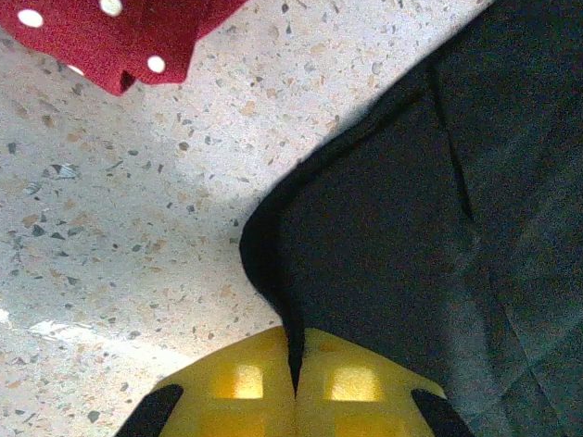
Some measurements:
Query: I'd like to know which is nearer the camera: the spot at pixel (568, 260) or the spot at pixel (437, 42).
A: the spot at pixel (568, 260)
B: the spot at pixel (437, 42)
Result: B: the spot at pixel (437, 42)
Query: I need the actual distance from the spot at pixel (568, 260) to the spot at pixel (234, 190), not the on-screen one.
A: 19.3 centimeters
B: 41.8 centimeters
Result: A: 19.3 centimeters
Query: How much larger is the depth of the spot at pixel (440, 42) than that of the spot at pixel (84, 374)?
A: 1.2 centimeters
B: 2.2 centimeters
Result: B: 2.2 centimeters
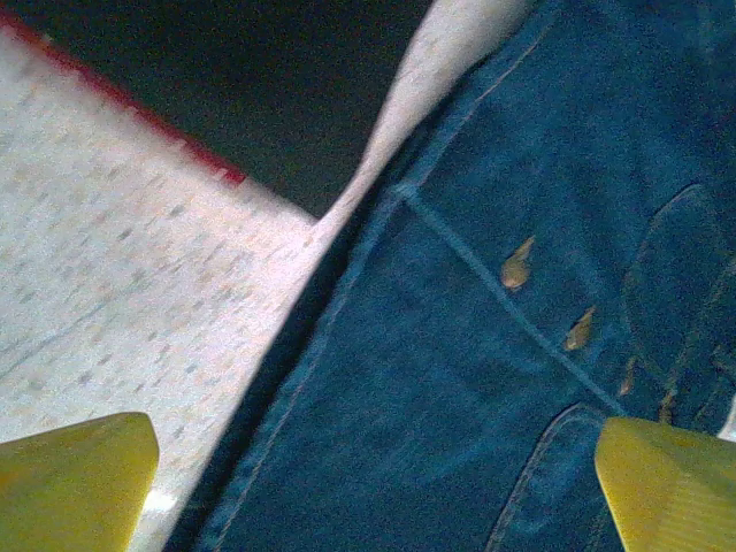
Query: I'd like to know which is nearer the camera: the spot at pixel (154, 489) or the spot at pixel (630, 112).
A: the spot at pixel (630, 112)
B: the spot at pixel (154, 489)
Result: B: the spot at pixel (154, 489)
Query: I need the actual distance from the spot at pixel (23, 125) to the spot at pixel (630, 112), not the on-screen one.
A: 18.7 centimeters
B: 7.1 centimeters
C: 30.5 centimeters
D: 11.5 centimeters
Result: C: 30.5 centimeters
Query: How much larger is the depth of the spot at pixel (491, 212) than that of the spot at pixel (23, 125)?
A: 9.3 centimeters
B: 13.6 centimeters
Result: A: 9.3 centimeters
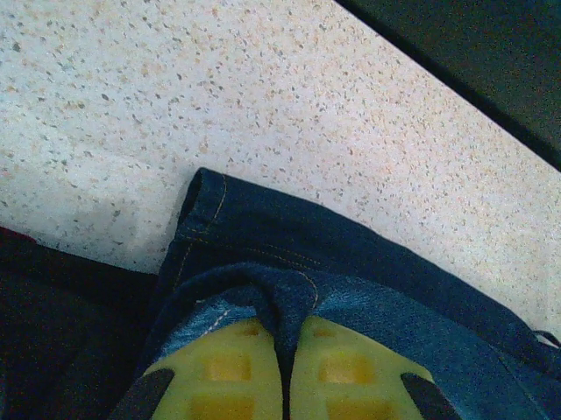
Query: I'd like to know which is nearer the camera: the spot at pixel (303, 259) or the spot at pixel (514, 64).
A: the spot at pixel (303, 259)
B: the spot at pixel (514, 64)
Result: A: the spot at pixel (303, 259)
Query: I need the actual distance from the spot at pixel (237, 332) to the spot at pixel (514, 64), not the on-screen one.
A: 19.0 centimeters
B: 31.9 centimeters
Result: B: 31.9 centimeters
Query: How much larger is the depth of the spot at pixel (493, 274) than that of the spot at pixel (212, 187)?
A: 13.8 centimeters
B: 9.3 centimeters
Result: A: 13.8 centimeters
